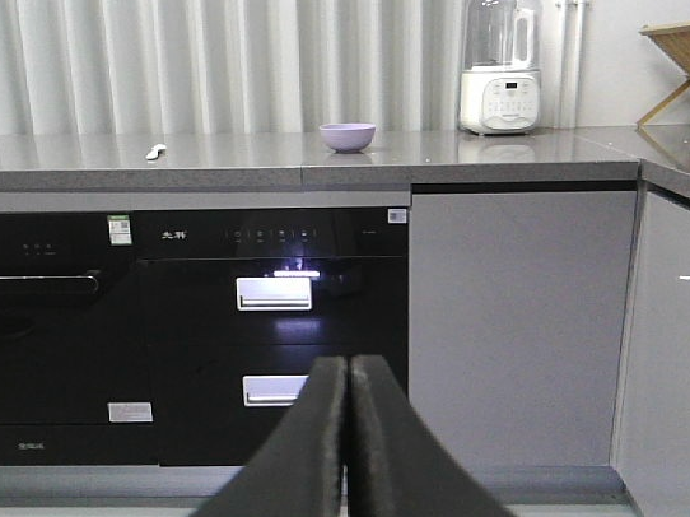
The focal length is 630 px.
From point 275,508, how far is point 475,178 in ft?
4.045

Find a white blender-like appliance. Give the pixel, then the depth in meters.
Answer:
[500,66], 1.642 meters

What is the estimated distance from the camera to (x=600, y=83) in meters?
1.789

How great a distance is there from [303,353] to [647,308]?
71.5 cm

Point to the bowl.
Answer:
(348, 138)

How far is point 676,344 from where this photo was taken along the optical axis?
3.750 feet

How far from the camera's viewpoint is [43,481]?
1542 millimetres

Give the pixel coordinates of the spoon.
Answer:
(154, 152)

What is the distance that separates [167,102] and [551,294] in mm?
1217

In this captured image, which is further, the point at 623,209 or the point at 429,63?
the point at 429,63

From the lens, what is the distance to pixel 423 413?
1.446 m

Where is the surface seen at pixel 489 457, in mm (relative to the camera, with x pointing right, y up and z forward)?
(334, -460, 1478)

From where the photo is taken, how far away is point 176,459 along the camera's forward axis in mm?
1507

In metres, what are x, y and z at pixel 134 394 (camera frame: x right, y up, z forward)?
(-0.475, -0.307, 1.452)

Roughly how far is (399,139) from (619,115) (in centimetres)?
68.2

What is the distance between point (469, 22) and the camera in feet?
5.759

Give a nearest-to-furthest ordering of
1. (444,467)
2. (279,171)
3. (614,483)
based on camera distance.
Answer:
(444,467)
(279,171)
(614,483)

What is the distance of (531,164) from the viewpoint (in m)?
1.248

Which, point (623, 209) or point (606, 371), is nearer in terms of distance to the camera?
point (623, 209)

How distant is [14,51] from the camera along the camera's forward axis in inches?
73.99
